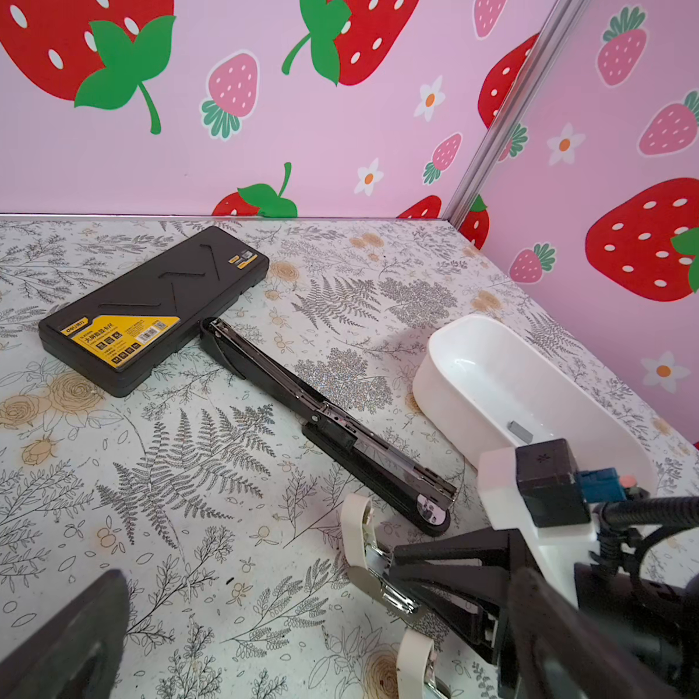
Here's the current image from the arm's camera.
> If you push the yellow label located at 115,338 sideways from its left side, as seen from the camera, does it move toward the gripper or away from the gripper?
toward the gripper
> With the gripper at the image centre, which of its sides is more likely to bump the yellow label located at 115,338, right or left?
left
